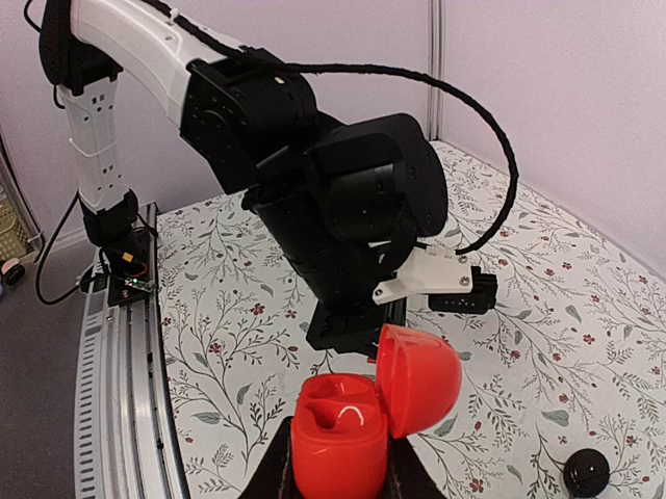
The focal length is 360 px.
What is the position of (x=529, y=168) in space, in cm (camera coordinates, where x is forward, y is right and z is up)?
(66.3, 41.3, 16.7)

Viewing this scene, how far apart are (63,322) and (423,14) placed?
3.233 feet

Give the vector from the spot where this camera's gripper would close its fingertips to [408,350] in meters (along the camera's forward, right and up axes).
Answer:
(-0.016, 0.015, 0.029)

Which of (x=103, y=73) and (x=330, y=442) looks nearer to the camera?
(x=330, y=442)

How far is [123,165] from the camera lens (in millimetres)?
643

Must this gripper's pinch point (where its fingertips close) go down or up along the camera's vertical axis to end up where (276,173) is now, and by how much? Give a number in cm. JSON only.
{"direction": "up", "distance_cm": 9.5}

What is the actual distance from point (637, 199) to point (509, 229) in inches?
9.77

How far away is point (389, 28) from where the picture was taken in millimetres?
716

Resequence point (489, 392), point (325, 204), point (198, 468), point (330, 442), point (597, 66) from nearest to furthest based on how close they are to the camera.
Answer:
1. point (330, 442)
2. point (325, 204)
3. point (198, 468)
4. point (489, 392)
5. point (597, 66)

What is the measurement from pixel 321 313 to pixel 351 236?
0.102 metres

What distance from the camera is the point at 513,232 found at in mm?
537

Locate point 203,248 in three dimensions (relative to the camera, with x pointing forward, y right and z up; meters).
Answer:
(0.563, -0.217, -0.002)

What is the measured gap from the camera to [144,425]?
312mm

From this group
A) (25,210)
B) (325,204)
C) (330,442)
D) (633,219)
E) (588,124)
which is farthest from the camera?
(25,210)

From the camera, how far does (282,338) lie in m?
0.407

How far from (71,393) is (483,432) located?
18.82 inches

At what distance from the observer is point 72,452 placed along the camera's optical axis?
27.4 centimetres

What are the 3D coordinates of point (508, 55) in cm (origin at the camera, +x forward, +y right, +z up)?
(60.0, 36.1, 39.8)

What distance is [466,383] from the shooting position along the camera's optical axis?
33.6 cm

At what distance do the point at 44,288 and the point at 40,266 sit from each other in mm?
46

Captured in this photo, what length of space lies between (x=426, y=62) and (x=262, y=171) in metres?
0.795

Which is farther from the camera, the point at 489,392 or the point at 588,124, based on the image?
the point at 588,124

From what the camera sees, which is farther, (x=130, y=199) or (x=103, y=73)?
(x=130, y=199)

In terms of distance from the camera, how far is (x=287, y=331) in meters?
0.415

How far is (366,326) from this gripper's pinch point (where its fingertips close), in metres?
0.162

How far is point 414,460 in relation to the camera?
67 mm

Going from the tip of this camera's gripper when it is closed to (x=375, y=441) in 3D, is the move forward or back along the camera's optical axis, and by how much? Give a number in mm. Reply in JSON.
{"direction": "back", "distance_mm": 34}
